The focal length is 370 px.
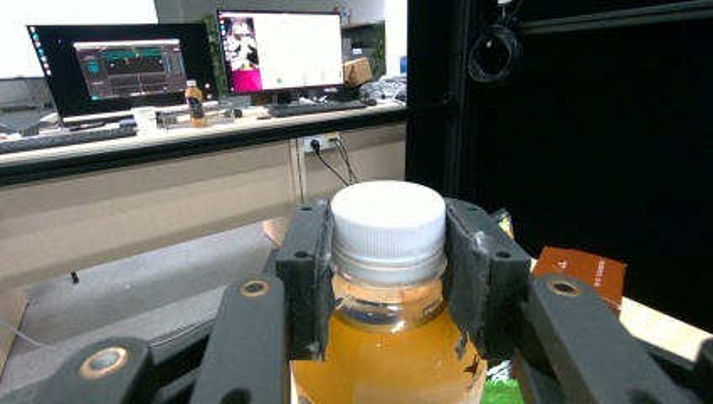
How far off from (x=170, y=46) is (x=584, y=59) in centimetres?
149.9

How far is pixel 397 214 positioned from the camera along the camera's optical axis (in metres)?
0.091

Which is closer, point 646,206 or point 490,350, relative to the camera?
point 490,350

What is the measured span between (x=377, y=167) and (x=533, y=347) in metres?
1.689

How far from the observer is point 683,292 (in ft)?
3.089

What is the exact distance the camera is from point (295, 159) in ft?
5.149

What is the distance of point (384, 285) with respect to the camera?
9.0 centimetres

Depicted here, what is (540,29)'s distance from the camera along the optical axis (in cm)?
104.5

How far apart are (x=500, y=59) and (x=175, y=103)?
4.295ft

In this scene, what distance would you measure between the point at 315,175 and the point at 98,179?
81.3 cm

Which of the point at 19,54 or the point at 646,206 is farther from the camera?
the point at 19,54

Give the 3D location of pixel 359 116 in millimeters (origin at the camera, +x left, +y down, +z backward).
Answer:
(-8, -266, -1143)

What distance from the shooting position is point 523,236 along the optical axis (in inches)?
50.58

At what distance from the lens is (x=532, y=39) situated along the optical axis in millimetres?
1085

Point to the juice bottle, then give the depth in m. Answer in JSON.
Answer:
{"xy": [385, 335], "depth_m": 0.091}

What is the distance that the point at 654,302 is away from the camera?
39.38 inches

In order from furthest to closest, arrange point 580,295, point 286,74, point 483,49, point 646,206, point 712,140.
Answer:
1. point 286,74
2. point 483,49
3. point 646,206
4. point 712,140
5. point 580,295

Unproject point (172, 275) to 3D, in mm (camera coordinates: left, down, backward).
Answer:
(931, 370, -1839)
